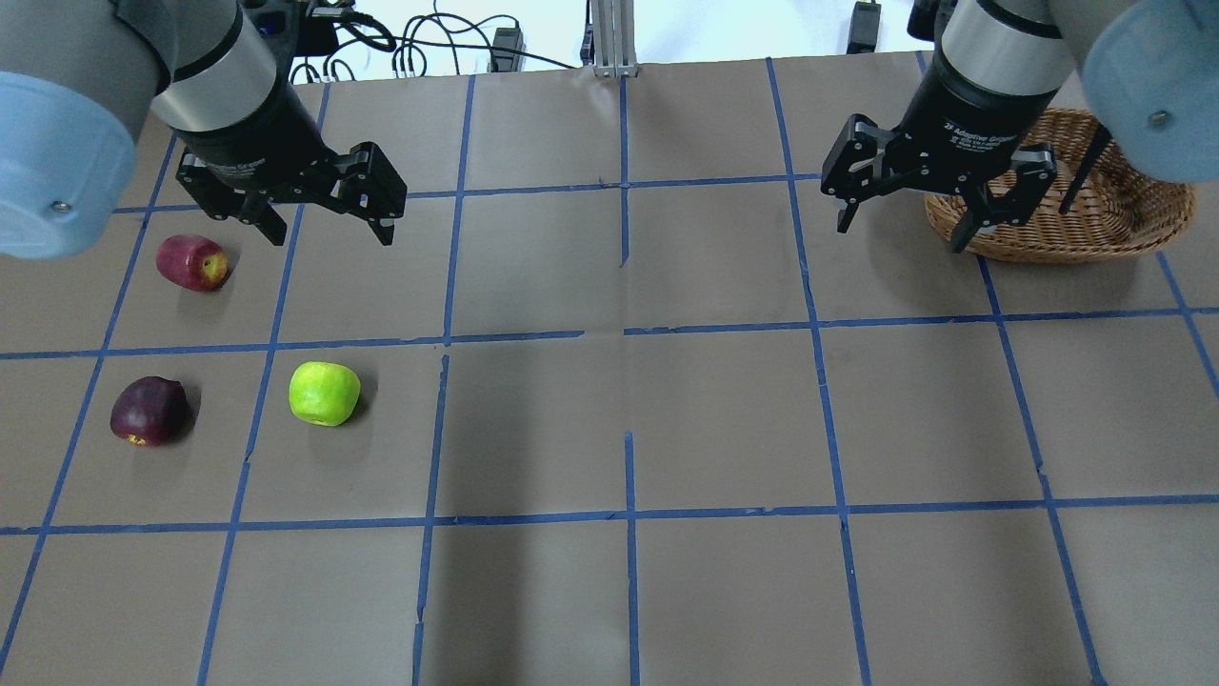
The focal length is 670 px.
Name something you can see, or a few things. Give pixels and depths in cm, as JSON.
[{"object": "aluminium frame post", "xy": [613, 21], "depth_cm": 97.1}]
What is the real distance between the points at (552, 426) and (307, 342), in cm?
36.2
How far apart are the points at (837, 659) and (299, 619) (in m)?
0.600
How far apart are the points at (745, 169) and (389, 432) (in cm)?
62.1
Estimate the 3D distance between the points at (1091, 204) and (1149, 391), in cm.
26.4
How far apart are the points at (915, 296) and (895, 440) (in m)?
0.204
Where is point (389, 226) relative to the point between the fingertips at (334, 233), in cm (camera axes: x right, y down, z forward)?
5.5, -0.2, -2.5
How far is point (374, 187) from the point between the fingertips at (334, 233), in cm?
10.5
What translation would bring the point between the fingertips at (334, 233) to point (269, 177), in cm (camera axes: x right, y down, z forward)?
1.1, -1.6, -12.8
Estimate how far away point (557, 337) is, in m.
0.883
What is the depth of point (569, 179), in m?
0.991
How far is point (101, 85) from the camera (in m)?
0.267
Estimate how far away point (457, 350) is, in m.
0.889
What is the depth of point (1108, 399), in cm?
81.1
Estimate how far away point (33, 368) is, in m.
0.908
